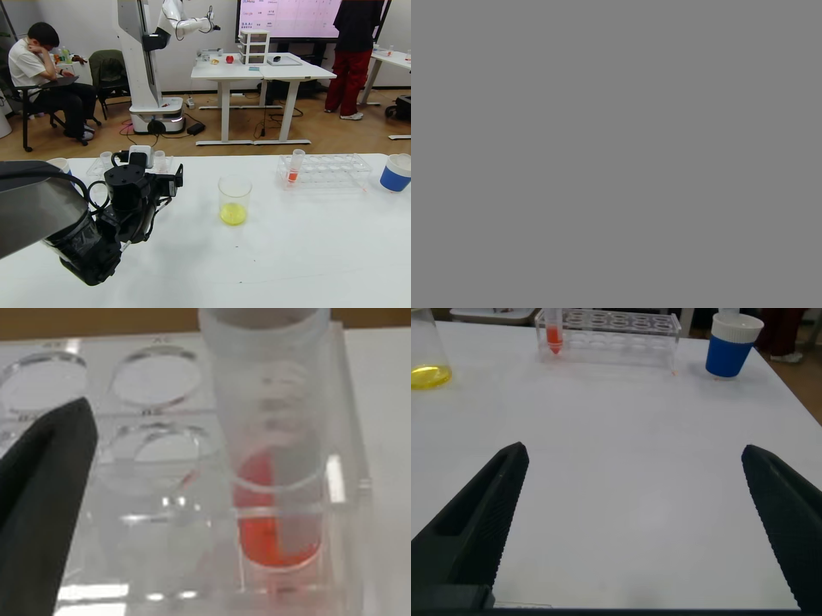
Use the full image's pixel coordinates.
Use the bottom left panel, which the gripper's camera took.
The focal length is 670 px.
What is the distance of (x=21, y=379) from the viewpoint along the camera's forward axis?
0.736 feet

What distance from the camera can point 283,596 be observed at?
0.766 feet

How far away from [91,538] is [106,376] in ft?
0.216

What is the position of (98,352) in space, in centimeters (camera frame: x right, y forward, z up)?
(-3.4, 22.8, 3.6)

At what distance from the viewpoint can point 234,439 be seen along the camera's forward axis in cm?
17.8

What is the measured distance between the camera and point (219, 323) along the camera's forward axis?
0.148 m

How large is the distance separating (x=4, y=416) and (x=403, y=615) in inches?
5.69

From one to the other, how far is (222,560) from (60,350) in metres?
0.091

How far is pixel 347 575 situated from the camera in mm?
235

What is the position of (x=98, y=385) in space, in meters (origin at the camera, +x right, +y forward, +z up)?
(-0.033, 0.219, 0.024)

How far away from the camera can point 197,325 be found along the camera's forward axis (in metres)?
1.567

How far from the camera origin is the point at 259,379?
0.518 feet

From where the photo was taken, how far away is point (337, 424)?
0.188m

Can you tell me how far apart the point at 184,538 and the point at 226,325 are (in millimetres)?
118

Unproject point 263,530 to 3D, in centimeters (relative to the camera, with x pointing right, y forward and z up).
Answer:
(1.8, 20.4, -2.1)

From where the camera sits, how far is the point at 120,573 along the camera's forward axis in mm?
246
